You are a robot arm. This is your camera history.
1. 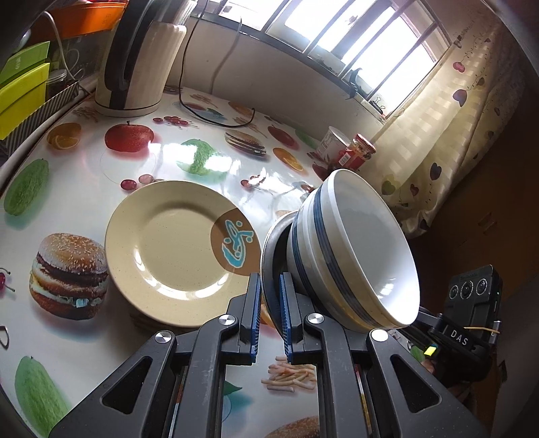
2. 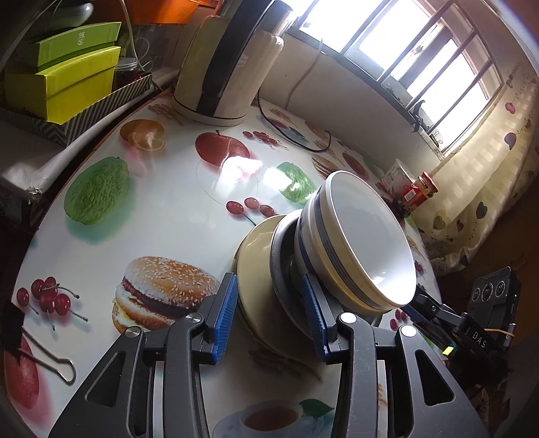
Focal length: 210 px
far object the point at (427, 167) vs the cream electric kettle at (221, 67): the point at (427, 167)
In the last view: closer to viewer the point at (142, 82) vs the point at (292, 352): the point at (292, 352)
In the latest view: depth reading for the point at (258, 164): 29.6 centimetres
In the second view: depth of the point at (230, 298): 10.2 centimetres
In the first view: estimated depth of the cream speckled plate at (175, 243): 17.8 centimetres
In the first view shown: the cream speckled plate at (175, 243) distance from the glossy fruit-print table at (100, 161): 16.5 centimetres
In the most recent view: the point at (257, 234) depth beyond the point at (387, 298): 8.5 centimetres
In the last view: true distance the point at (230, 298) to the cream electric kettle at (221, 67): 23.2 centimetres
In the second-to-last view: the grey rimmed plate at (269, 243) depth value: 13.4 centimetres
